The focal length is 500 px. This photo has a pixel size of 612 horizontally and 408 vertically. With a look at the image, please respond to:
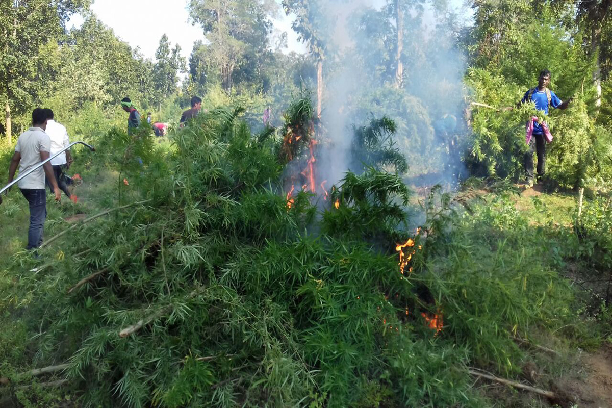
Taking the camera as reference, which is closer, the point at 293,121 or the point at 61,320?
the point at 61,320

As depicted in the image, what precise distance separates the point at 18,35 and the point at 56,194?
1484 cm

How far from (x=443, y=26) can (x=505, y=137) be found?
88.6 inches

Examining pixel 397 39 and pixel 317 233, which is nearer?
pixel 317 233

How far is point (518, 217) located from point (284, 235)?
11.0 ft

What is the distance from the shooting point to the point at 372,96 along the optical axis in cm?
700

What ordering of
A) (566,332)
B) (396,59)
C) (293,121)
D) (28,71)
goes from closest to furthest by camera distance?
(566,332) < (293,121) < (396,59) < (28,71)

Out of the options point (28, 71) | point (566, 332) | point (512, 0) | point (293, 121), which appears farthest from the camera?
point (28, 71)

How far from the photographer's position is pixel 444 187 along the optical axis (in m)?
7.23

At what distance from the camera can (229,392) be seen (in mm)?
3174

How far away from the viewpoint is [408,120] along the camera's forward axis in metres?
8.04

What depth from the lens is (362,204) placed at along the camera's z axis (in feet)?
13.2

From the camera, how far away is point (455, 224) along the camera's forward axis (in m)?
3.93

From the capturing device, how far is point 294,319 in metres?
3.58

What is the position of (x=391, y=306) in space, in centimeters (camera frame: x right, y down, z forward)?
(61, 73, 356)

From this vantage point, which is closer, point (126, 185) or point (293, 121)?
point (126, 185)

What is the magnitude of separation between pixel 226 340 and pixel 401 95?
5447 mm

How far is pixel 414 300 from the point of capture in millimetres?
3795

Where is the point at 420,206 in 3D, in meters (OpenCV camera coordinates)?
(0.98, 0.02, 4.25)

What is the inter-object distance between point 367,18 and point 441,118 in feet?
7.51

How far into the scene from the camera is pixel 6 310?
4.39m

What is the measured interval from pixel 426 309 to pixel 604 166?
18.1 feet

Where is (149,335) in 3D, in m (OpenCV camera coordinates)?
(-1.08, 0.90, 3.41)
